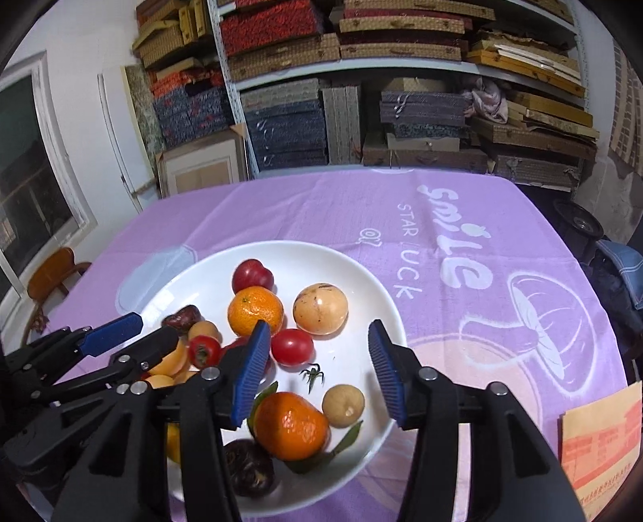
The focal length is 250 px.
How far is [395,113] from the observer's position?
36.95 inches

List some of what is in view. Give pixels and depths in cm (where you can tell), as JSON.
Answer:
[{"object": "yellow booklet", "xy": [601, 440]}, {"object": "purple tablecloth", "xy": [322, 209], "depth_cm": 39.1}, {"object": "loose green calyx", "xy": [312, 375], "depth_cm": 17.9}]

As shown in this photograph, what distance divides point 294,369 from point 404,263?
16.7 cm

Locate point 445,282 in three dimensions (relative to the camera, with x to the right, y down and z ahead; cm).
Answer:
(13.1, 2.2, 24.0)

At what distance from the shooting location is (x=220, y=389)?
70 mm

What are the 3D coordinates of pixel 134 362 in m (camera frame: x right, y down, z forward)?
(-0.099, 0.054, 0.096)

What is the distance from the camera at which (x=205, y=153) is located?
1134mm

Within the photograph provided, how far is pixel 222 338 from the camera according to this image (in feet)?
0.717

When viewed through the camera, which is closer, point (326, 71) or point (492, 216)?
point (492, 216)

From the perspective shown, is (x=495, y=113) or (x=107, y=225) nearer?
(x=495, y=113)

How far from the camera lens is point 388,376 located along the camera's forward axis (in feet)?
0.274

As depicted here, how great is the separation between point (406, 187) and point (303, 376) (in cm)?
36.1

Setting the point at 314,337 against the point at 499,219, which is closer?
the point at 314,337

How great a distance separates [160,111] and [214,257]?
1.562 meters

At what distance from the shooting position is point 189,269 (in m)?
0.257

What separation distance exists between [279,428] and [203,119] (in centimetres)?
152.8

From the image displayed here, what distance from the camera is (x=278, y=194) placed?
466 mm

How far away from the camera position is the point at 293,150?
1.179 m
